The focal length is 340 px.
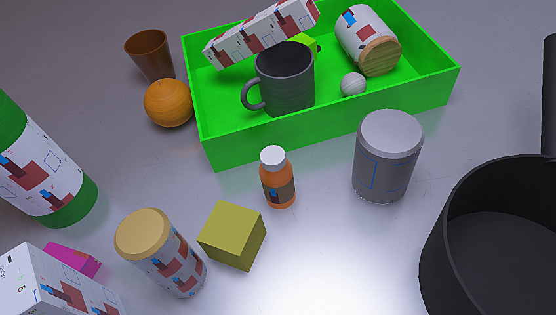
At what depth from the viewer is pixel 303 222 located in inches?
17.70

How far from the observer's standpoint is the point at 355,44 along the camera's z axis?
56.2 centimetres

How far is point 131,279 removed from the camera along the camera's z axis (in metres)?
0.43

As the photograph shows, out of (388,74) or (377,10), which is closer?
(388,74)

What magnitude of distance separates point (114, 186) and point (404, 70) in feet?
1.69

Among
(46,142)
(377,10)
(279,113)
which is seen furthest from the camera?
(377,10)

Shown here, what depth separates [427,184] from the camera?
0.46 metres

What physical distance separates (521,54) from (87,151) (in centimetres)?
76.0

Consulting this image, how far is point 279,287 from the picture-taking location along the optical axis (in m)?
0.40

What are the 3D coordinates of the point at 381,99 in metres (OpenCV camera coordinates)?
(0.148, -0.083, 0.491)

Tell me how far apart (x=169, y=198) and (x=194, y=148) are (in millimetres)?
93

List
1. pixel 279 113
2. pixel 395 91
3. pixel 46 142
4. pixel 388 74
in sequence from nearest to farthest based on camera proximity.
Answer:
pixel 46 142
pixel 395 91
pixel 279 113
pixel 388 74

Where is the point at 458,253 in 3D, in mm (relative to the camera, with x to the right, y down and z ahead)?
(212, 112, 400)

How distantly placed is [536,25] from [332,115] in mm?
468

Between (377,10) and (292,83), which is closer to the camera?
(292,83)

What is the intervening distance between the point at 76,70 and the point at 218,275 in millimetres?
558

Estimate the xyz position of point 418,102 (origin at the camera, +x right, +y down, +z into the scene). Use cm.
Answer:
(21.4, -8.4, 51.9)

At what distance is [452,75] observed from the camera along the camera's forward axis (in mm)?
493

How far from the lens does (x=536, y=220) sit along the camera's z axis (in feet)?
1.34

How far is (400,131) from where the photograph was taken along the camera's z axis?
38.3cm

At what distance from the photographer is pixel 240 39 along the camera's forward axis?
518 mm

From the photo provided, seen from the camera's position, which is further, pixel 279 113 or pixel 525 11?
pixel 525 11

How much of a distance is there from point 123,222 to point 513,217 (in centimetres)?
44.6
